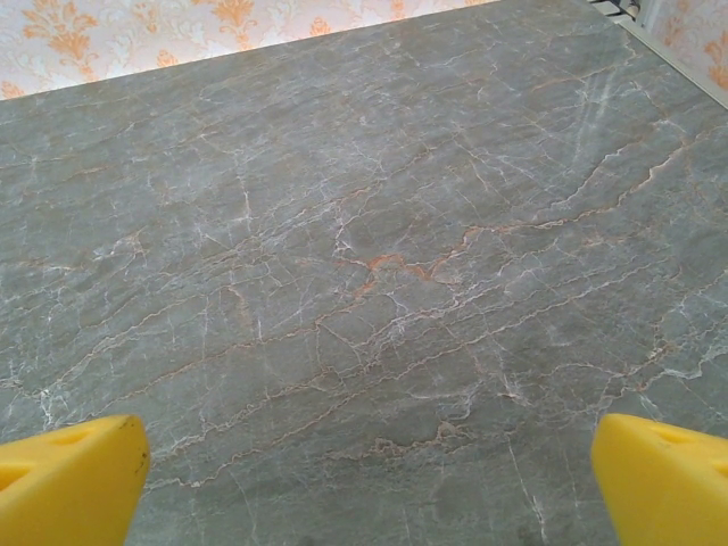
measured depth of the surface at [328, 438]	160 millimeters
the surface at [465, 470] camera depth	148 millimeters
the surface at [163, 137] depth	306 millimeters
